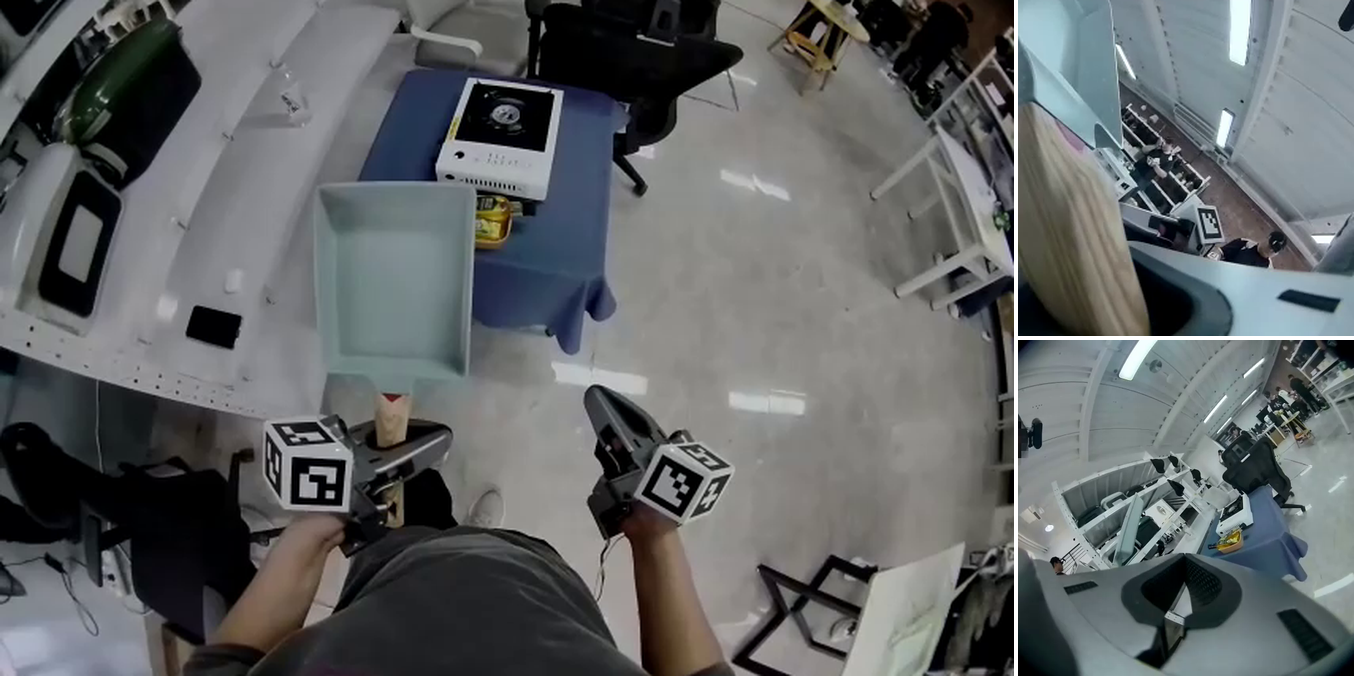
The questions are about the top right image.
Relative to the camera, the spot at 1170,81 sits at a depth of 4.087 metres.
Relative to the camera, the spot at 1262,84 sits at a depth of 2.251 metres.
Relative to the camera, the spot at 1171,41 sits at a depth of 2.999 metres.
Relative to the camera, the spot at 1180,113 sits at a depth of 4.719 metres.
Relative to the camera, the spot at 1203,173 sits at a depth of 4.674 metres.
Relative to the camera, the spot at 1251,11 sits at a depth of 1.332 metres.
